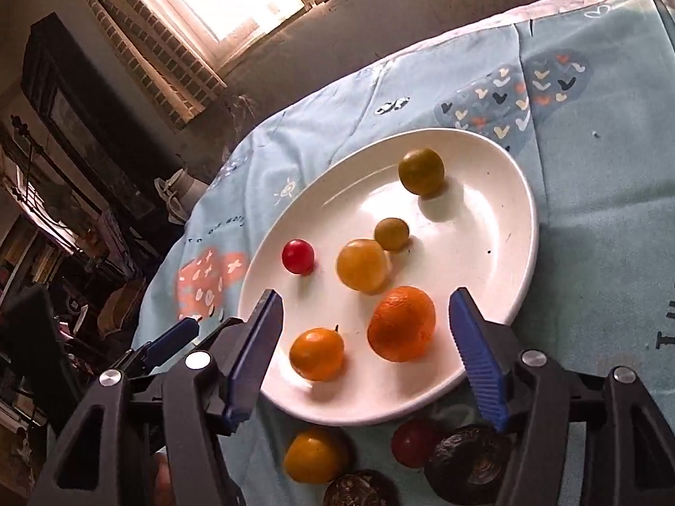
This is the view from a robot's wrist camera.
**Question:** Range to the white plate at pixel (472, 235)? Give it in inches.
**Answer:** roughly 8.8 in

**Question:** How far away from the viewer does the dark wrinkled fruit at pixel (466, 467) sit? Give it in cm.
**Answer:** roughly 11.1 cm

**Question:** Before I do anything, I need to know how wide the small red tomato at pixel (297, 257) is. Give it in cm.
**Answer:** roughly 3.0 cm

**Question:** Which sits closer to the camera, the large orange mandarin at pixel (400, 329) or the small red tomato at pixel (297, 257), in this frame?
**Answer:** the large orange mandarin

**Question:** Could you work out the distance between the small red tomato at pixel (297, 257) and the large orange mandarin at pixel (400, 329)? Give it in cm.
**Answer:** roughly 14.5 cm

